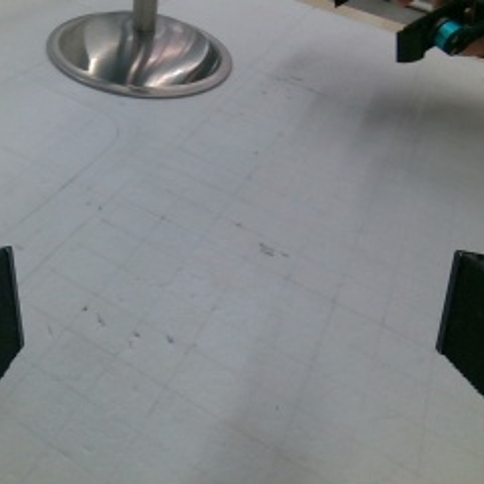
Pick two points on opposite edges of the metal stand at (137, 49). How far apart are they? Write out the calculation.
Physical span ≈ 14.4 cm
Opposite edges: (49, 49), (224, 49)
Span in pixels = 224 − 49 = 175 px
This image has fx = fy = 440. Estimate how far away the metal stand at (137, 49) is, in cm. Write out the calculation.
Depth = focal length × physical span / span in pixels = 440 × 14.4 / 175 = 36.2 cm
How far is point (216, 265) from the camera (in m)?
0.21
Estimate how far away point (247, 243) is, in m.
0.23
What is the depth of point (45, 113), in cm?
27.9
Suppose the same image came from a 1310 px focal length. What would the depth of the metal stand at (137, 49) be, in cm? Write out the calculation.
Depth = focal length × physical span / span in pixels = 1310 × 14.4 / 175 = 107.8 cm
